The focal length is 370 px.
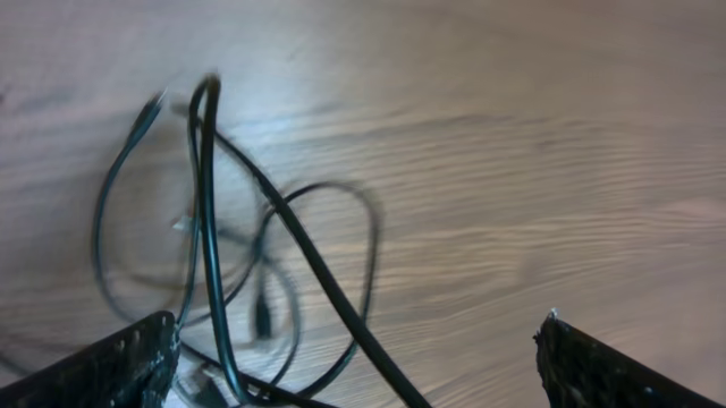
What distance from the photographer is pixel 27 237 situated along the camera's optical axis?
233 mm

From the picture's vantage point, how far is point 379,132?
334mm

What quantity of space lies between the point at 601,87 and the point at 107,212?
0.545 m

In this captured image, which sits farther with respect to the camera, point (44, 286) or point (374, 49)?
point (374, 49)

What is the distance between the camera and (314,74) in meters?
0.304

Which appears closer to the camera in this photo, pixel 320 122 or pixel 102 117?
pixel 102 117

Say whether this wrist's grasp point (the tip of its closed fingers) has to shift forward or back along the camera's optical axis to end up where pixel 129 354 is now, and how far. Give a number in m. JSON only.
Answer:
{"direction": "back", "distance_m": 0.021}

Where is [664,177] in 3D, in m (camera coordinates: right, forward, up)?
(0.447, 0.544, 0.040)

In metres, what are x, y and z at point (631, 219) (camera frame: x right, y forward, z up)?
(0.377, 0.517, -0.021)

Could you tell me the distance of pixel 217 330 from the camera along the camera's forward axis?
0.289 metres

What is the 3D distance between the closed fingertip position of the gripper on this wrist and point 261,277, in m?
0.222

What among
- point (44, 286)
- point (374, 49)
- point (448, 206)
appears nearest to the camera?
point (44, 286)

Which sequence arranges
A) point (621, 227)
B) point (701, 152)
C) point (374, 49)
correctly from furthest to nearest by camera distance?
point (701, 152), point (621, 227), point (374, 49)

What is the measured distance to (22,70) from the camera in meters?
0.225

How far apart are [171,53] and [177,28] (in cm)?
1.8

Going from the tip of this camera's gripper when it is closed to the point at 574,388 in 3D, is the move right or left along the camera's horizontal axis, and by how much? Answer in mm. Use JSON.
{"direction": "right", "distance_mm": 48}

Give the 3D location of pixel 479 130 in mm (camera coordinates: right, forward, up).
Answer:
(120, 384, 77)

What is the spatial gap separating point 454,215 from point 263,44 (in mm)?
238

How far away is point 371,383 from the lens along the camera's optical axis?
35.5cm

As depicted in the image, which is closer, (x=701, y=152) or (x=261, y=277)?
(x=261, y=277)

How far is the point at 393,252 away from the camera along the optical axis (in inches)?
13.85

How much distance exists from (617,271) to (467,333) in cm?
27.2

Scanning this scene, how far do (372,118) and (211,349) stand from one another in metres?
0.233

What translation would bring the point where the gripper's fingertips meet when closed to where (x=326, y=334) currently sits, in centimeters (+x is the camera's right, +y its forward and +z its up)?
(-3.3, 23.5, -8.3)

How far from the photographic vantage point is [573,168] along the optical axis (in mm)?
453

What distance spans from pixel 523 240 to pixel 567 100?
0.581ft

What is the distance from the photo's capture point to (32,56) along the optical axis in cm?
22.7
